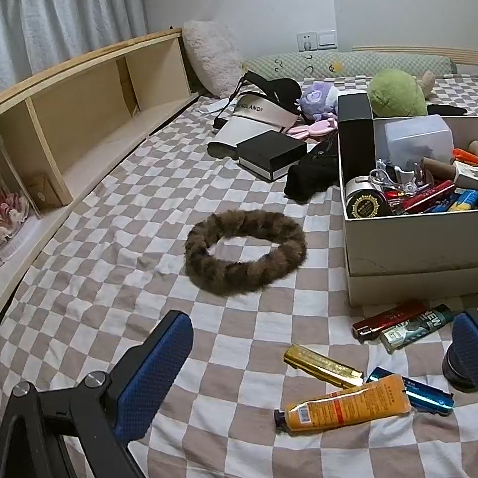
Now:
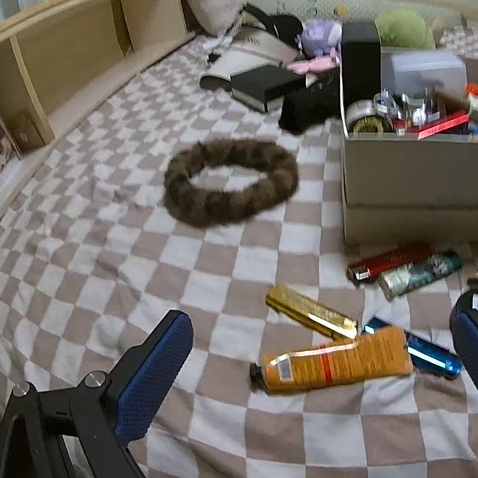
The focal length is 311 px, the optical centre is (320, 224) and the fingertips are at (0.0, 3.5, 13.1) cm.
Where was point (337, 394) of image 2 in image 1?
[348, 433]
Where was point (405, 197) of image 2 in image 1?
[400, 264]
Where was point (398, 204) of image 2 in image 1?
[394, 271]
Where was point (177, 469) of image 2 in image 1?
out of view
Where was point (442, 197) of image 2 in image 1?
[432, 262]
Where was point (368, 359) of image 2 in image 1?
[373, 403]
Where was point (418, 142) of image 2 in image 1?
[408, 218]
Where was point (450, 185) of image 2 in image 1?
[438, 251]
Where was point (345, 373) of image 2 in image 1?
[354, 415]
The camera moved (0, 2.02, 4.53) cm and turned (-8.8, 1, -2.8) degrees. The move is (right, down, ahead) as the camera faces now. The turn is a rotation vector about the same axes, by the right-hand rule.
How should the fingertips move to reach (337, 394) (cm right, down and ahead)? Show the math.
In image 1: (348, 433)
Lens distortion: too large to triangulate
Depth ≈ 18.6 cm
Right of the camera ≈ 1.1 cm
Down from the camera ≈ 11.5 cm
Offset = (right, down, depth) - fingertips = (1.1, 11.5, 18.6) - (0.0, 3.5, 13.1) = (1.1, 8.0, 5.5) cm
Would closing now pinch that exact spot? no
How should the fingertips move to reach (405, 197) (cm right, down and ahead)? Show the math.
In image 1: (400, 264)
Lens distortion: too large to triangulate
Depth ≈ 25.5 cm
Right of the camera ≈ 7.2 cm
Down from the camera ≈ -2.3 cm
Offset = (right, down, depth) - fingertips = (7.2, -2.3, 25.5) - (0.0, 3.5, 13.1) = (7.2, -5.8, 12.4) cm
Would closing now pinch that exact spot? no
